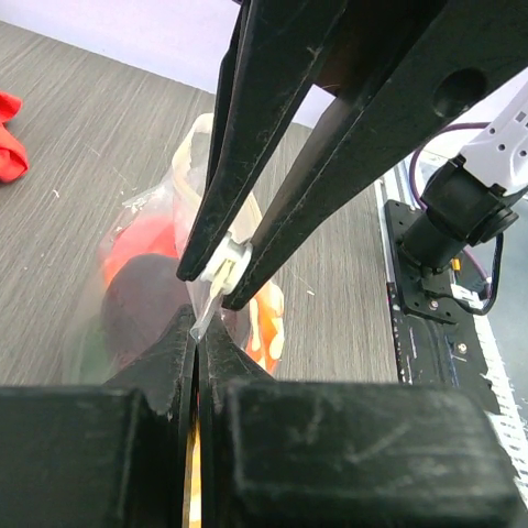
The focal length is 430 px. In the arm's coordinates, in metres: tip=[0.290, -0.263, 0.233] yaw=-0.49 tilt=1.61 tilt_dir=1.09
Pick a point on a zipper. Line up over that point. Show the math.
Zipper: at (205, 311)
Where the gripper would land: (195, 315)
Gap right in the image ≈ -0.003 m
Gap up in the image ≈ -0.016 m
Image right, in the arm's axes = (cos(yaw), sin(yaw)) = (cos(-0.49), sin(-0.49)) = (0.882, -0.471)
Image up, in the arm's axes = (-sin(yaw), cos(yaw)) = (0.471, 0.882)
Move = gap right × image right + gap up × image up = -0.003 × (0.882, -0.471) + (-0.016) × (0.471, 0.882) = (-0.010, -0.013) m
New position = tip + move = (0.290, -0.263) + (-0.010, -0.013) = (0.280, -0.276) m
Length of the move = √((-0.010)² + (-0.013)²) = 0.016 m
Lined up before moving (within 0.02 m)? 0.016 < 0.02, so yes
